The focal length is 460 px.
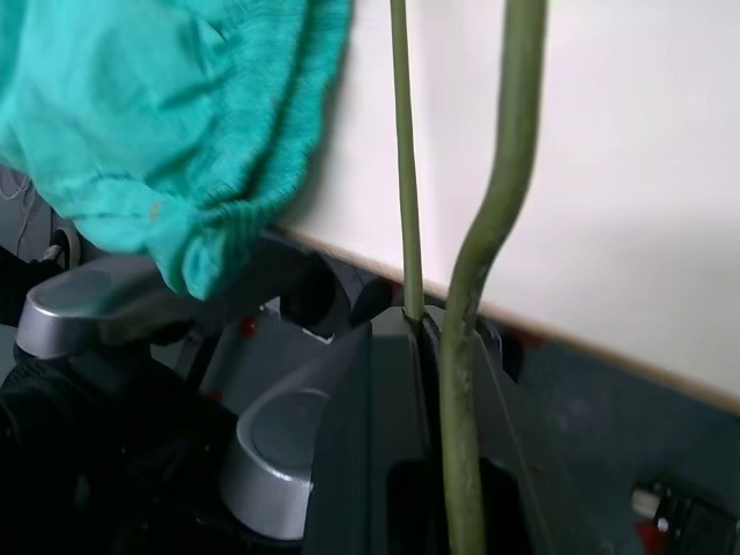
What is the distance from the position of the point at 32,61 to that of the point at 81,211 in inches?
2.46

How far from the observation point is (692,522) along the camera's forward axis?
646 mm

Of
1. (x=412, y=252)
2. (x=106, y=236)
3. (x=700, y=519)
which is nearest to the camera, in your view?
(x=412, y=252)

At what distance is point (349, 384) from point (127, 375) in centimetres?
28.6

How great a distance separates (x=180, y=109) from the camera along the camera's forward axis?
16.4 centimetres

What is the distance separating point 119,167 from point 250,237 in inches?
2.45

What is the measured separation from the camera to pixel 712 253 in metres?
0.11

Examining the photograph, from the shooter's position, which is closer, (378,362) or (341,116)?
(378,362)

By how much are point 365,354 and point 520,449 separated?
27 mm

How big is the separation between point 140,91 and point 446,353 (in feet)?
0.51

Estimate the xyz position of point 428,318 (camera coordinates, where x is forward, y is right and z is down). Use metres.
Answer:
(0.087, 0.013, 0.008)

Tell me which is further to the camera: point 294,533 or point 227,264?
point 294,533

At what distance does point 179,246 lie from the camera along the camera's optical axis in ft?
0.54

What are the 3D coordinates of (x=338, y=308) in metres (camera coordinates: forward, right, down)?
(0.745, -0.040, 0.050)

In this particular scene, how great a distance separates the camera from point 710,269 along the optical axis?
112 mm

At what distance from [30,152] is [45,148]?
0.01m

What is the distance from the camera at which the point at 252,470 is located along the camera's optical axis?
0.26 metres

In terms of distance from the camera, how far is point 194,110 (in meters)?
0.16

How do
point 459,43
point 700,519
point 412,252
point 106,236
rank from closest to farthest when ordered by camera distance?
point 412,252, point 459,43, point 106,236, point 700,519

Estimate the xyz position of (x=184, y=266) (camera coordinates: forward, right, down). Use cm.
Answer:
(17.0, -6.7, -0.4)

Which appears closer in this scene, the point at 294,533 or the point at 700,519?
the point at 294,533

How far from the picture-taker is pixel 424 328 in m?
0.08

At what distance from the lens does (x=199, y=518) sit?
260mm
